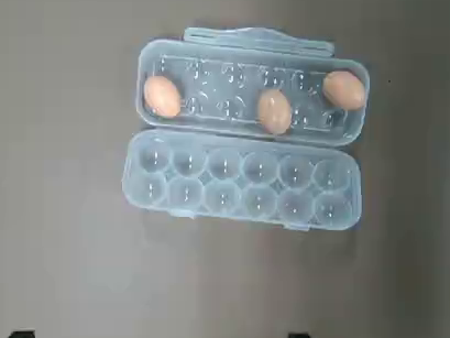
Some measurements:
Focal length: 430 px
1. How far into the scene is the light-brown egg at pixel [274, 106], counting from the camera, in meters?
0.545 meters
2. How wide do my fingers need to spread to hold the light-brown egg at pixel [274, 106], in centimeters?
4.2 centimeters
